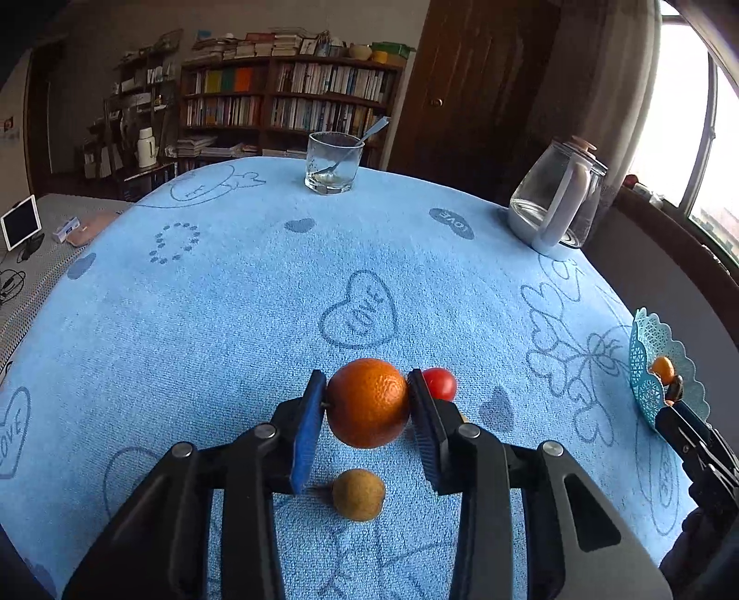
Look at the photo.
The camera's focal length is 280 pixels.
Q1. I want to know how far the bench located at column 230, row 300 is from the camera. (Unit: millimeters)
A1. Depth: 194 millimeters.

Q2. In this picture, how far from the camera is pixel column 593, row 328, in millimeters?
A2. Depth: 277 millimeters.

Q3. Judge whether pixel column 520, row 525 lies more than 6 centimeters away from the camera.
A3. Yep

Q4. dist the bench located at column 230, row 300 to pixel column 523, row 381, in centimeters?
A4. It's about 23.9 centimeters.

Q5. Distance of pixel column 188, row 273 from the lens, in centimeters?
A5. 20.0 centimeters.

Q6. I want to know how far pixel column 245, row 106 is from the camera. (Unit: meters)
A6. It's roughly 1.510 meters from the lens.

